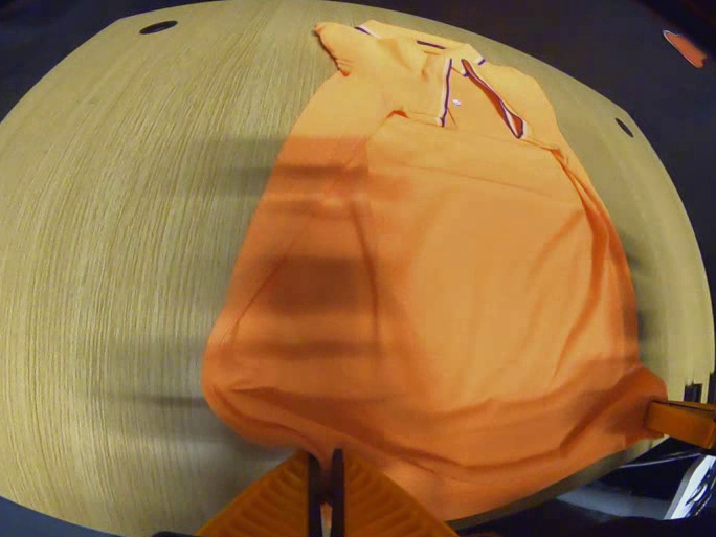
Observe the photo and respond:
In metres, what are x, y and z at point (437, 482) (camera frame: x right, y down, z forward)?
(0.058, 0.158, 0.177)

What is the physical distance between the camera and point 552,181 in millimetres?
306

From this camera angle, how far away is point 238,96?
10.32 inches

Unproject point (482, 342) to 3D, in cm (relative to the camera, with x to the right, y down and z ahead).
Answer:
(9.0, 5.7, 22.2)

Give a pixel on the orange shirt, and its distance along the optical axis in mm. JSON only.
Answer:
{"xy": [451, 278], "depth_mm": 234}

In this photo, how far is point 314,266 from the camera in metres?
0.215

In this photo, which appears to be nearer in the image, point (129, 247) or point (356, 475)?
point (356, 475)

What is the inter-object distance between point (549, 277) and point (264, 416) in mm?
256

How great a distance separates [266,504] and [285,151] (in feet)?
0.830

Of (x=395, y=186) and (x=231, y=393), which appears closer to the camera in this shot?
(x=231, y=393)

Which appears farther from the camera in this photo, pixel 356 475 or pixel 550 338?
pixel 550 338

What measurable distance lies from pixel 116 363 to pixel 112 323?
0.032 metres

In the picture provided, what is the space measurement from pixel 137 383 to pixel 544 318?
309 mm

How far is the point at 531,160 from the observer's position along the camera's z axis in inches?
12.14

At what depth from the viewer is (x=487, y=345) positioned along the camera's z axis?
0.222 meters

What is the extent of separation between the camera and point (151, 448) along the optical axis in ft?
0.512

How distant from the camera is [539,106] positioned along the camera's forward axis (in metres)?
0.369

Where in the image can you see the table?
(74,278)

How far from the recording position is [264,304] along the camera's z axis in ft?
0.654
